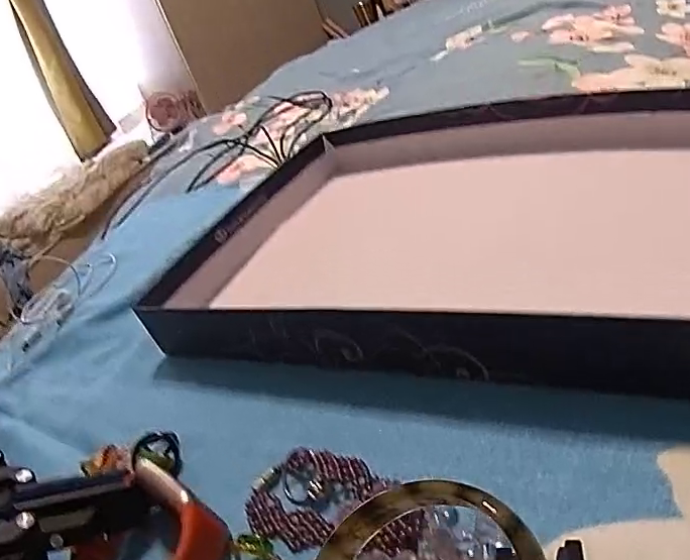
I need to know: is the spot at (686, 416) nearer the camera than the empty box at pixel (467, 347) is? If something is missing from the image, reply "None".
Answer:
Yes
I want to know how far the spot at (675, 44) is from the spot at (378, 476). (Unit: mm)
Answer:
Just about 641mm.
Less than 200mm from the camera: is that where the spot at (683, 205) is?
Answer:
No
